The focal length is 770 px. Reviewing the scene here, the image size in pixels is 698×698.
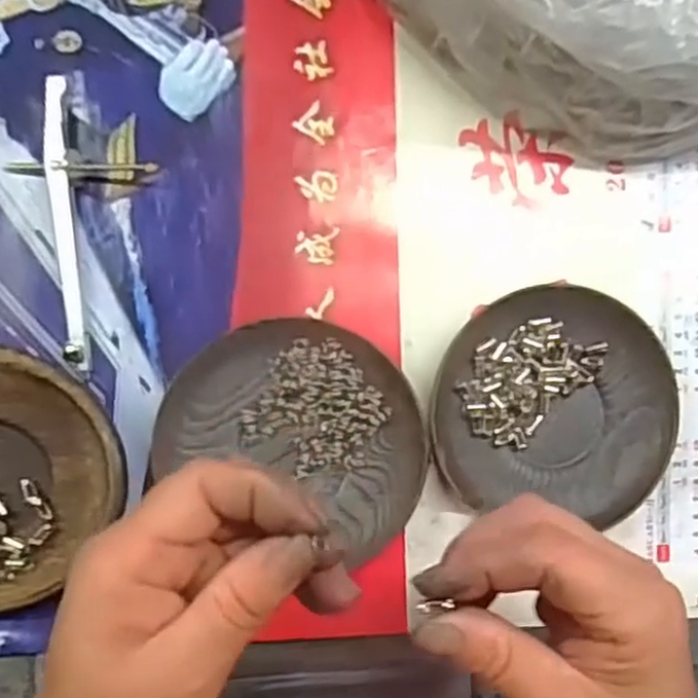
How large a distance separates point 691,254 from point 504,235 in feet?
0.306

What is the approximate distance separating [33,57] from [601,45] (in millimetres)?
240

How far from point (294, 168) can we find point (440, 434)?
13.7 centimetres

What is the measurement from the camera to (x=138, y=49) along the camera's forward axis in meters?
0.383

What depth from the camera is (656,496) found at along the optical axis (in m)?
0.357

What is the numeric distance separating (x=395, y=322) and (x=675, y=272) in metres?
0.139

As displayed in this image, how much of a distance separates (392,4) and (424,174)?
0.072m

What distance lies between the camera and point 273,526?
24.2 centimetres

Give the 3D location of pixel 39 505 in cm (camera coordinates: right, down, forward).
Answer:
(-13.2, 7.3, 35.5)

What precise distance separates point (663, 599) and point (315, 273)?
22.1 centimetres

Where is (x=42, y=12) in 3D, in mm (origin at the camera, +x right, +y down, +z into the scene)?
(-124, -136, 385)

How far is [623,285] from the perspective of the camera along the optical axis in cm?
36.8

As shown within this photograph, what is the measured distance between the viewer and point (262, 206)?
0.376 meters

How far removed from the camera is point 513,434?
0.356m

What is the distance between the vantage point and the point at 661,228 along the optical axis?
1.217 ft

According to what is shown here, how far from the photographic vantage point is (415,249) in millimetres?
374

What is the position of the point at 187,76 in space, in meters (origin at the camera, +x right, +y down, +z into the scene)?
(-0.065, -0.113, 0.380)

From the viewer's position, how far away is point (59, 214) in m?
0.372
